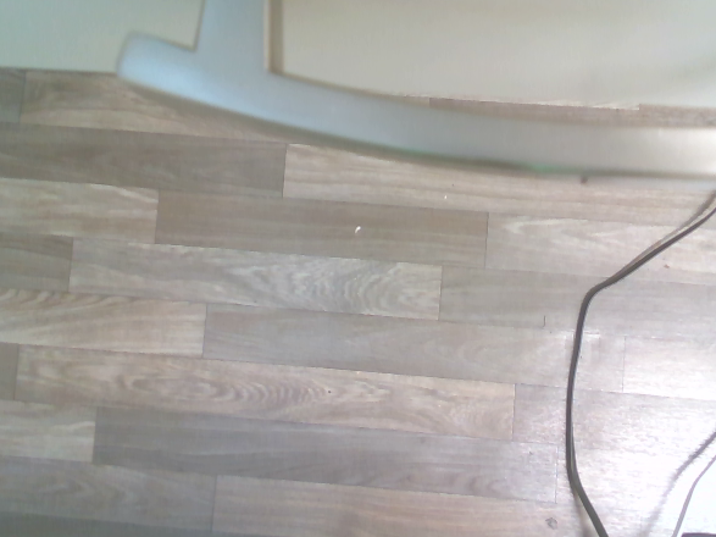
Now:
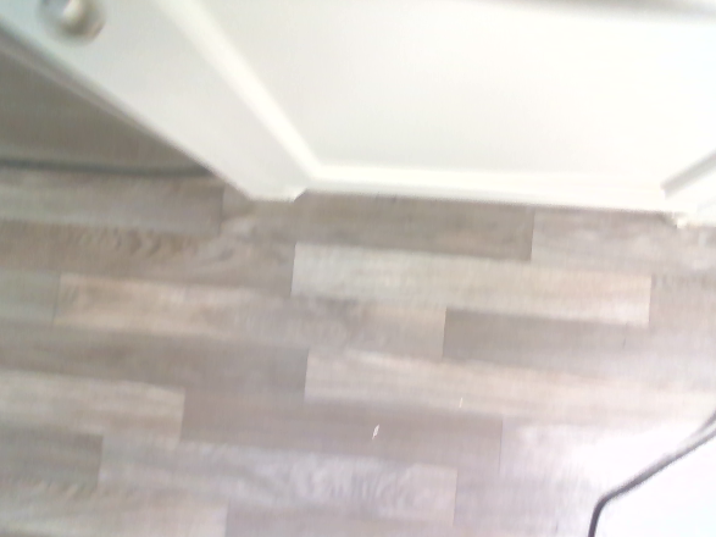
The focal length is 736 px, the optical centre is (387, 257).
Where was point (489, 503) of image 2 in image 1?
[475, 299]
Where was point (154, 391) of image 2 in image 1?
[126, 192]
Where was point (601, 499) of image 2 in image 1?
[590, 292]
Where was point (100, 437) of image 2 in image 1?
[70, 241]
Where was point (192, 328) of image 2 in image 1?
[164, 128]
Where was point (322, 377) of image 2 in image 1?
[301, 176]
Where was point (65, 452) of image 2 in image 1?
[33, 257]
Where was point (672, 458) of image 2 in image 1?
[663, 248]
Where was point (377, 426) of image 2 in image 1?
[358, 226]
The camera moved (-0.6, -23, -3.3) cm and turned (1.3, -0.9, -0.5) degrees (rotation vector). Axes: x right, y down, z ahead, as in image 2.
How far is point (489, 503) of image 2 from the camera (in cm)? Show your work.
Same point in image 1: (475, 299)
Lens distortion: small
Corrected for the turn = (475, 299) rotated by (-1.3, 0.9, 0.5) degrees = (486, 317)
Disparity in y = 317 - 503 = -186 px
Pixels from centre = 317 - 257 = 60 px
Depth = (focal length × move down - pixels from centre × move ahead) / disparity = (736 × (-23) - 60 × (-3.3)) / (-186) = (-16928 - (-198)) / (-186) = -16730 / (-186) = 89.9 cm
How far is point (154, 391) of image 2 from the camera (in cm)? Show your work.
Same point in image 1: (126, 192)
Lens distortion: small
Corrected for the turn = (126, 192) rotated by (-1.3, 0.9, 0.5) degrees = (140, 207)
Disparity in y = 207 - 391 = -184 px
Pixels from centre = 207 - 257 = -50 px
Depth = (focal length × move down - pixels from centre × move ahead) / disparity = (736 × (-23) - (-50) × (-3.3)) / (-184) = (-16928 - 165) / (-184) = -17093 / (-184) = 92.9 cm
